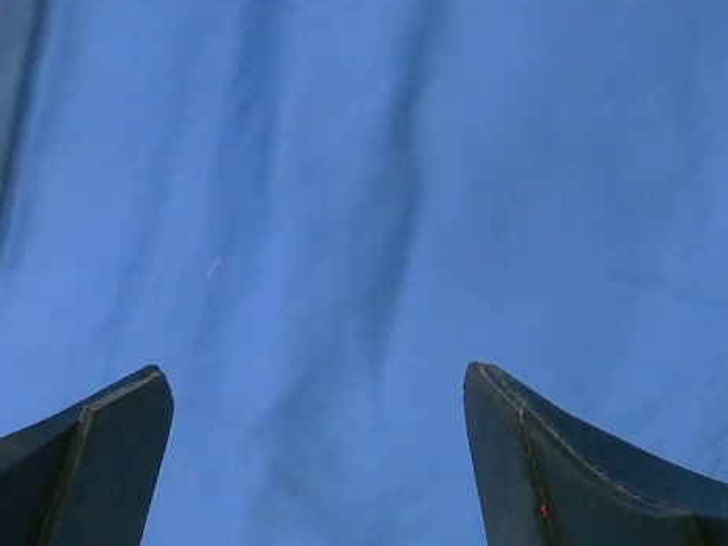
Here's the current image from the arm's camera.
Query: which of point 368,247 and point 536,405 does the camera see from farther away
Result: point 368,247
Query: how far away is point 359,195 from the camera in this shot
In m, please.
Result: 0.297
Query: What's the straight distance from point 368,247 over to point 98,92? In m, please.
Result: 0.158
